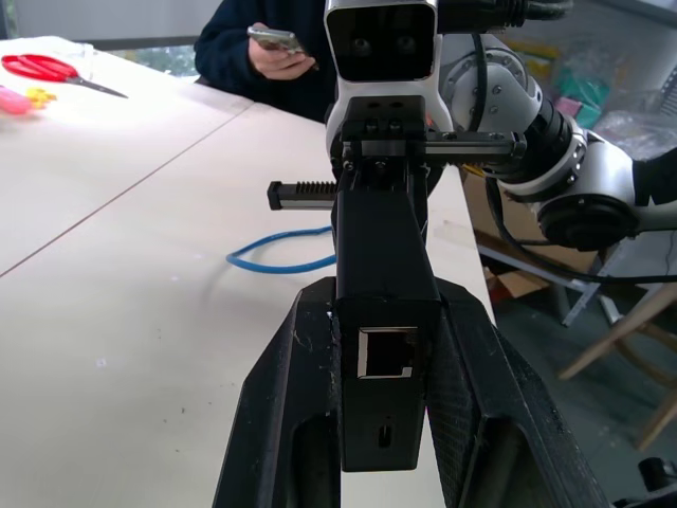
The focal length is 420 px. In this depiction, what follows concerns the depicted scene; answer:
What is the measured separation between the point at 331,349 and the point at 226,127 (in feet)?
1.916

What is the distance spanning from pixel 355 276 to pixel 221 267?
277 mm

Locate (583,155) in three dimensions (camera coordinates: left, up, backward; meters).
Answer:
(-0.170, 0.071, -0.284)

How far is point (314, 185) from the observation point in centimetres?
18.9

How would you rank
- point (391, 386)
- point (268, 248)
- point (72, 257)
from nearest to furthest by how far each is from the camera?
point (391, 386), point (72, 257), point (268, 248)

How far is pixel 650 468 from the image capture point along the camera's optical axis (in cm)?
42.9

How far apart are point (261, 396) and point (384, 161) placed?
118 mm

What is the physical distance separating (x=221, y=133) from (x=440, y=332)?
557 millimetres

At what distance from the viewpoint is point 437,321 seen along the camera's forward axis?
2.93 inches

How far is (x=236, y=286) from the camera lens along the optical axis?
32.5cm

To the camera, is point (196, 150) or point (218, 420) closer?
point (218, 420)

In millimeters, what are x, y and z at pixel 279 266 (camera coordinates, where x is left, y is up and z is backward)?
(50, -7, -362)

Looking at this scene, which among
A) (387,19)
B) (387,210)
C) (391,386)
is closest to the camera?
(391,386)

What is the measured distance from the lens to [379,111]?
0.173 metres

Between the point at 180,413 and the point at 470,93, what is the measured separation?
251 millimetres

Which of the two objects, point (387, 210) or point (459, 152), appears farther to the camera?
point (459, 152)

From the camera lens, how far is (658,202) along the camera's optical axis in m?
0.282

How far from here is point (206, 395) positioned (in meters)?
0.244

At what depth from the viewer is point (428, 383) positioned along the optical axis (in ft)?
0.263

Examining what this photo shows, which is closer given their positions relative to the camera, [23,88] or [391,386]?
[391,386]

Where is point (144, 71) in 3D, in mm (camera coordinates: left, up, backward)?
(324, 313, -687)

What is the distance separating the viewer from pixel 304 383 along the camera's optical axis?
2.41 inches

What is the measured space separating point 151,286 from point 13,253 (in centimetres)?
9.6
